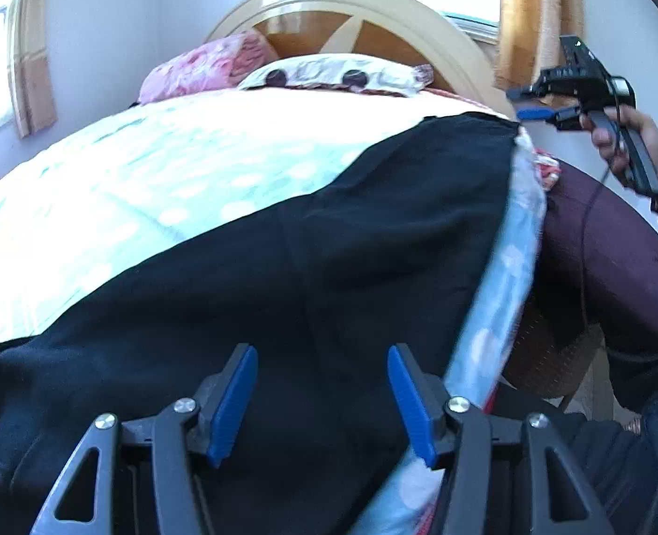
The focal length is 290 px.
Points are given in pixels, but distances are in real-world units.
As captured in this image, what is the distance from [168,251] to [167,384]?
0.285 feet

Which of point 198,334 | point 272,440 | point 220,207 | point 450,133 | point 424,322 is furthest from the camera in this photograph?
point 450,133

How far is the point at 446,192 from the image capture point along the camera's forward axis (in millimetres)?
222

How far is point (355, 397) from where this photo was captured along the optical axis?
126 millimetres

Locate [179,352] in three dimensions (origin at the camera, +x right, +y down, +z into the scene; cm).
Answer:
(-7.7, 4.3, 12.9)

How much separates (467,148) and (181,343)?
1.011ft

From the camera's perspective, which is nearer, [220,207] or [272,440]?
[272,440]

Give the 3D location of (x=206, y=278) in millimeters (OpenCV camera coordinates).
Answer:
(-72, 6, 158)

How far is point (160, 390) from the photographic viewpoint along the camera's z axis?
0.11 meters

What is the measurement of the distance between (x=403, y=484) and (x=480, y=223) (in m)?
0.20

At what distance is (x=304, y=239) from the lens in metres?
0.18

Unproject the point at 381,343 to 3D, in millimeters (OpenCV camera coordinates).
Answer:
(28, 40, 147)

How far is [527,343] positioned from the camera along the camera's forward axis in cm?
44.6

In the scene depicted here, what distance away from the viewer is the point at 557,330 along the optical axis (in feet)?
1.27

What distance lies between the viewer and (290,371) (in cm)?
13.2

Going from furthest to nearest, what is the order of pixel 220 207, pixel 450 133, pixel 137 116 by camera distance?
1. pixel 137 116
2. pixel 450 133
3. pixel 220 207

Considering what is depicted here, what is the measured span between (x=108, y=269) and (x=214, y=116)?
0.52m

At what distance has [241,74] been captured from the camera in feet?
3.27

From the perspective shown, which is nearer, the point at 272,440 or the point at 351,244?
the point at 272,440

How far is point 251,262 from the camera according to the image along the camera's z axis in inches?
6.53

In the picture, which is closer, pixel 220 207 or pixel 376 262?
pixel 376 262

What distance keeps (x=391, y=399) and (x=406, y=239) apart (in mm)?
105
